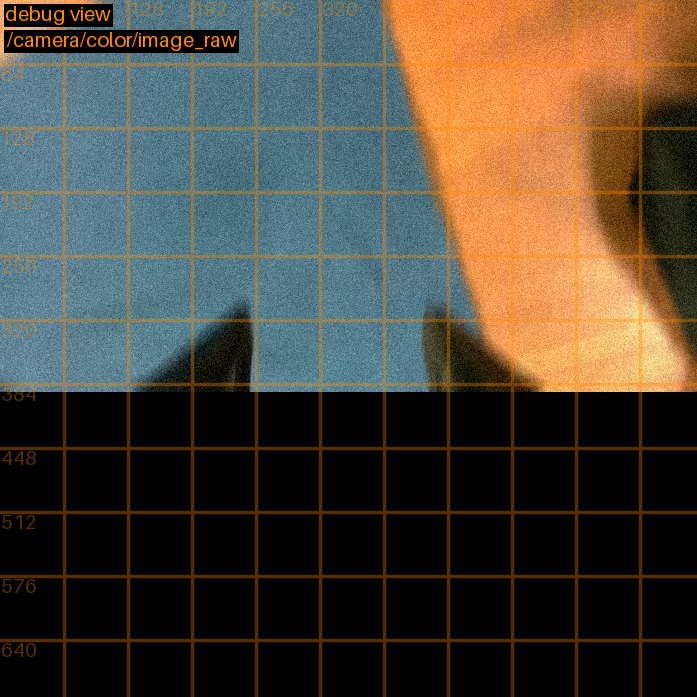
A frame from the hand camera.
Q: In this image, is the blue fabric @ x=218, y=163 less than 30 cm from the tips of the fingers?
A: yes
